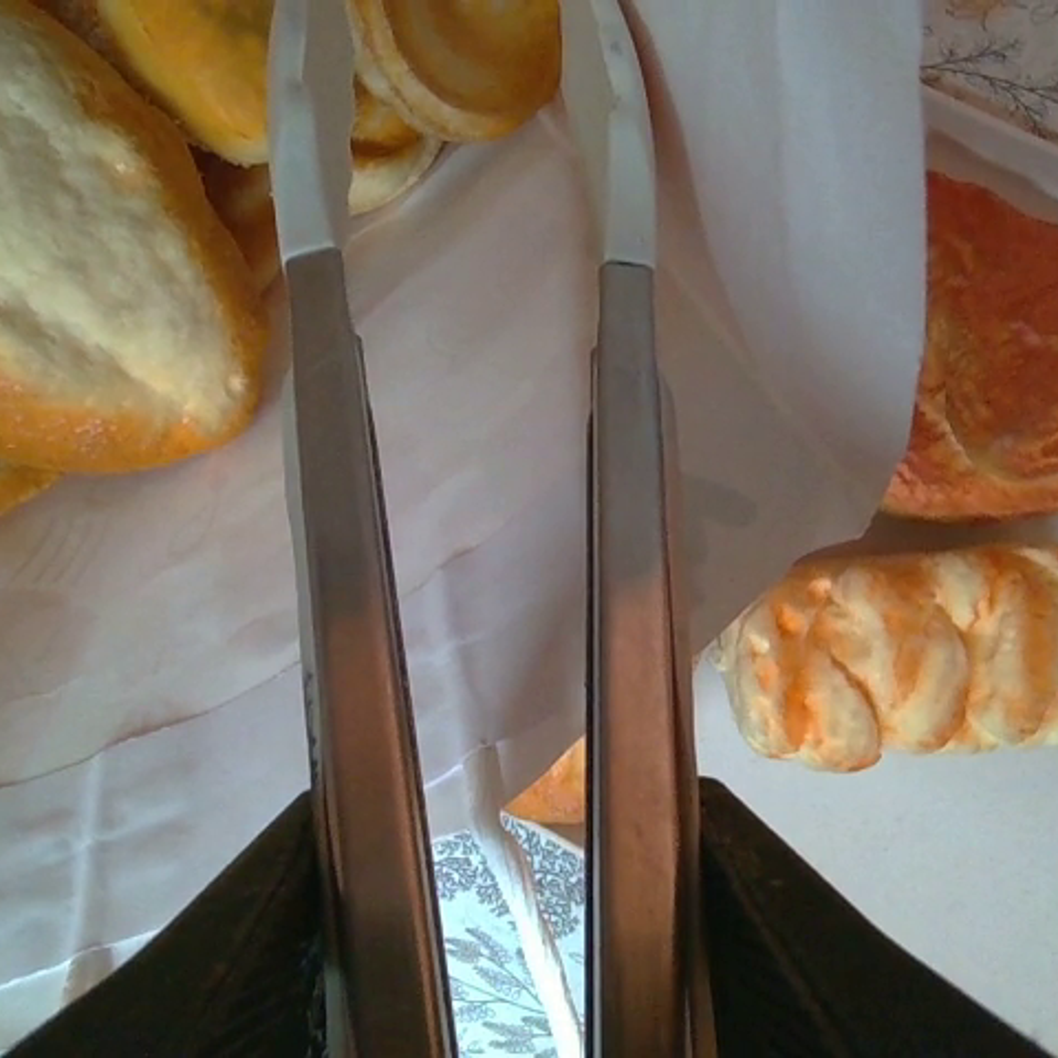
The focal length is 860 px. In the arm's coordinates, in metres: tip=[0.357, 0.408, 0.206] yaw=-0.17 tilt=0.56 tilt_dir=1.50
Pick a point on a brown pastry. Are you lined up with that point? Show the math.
Brown pastry: pixel (1056, 364)
Spot straight below the gripper: (539, 681)
Gap right in the image ≈ 0.147 m
Gap up in the image ≈ 0.090 m
Image right, in the arm's axes = (cos(yaw), sin(yaw)) = (cos(-0.17), sin(-0.17)) = (0.986, -0.169)
Image up, in the arm's axes = (-sin(yaw), cos(yaw)) = (0.169, 0.986)
Move = gap right * image right + gap up * image up = 0.147 * (0.986, -0.169) + 0.090 * (0.169, 0.986) = (0.160, 0.064) m
Target = tip + move = (0.357, 0.408) + (0.160, 0.064) = (0.517, 0.472) m
Length of the move = sqrt(0.160^2 + 0.064^2) = 0.172 m
Lined up (within 0.02 m)? 0.172 >= 0.02, so no
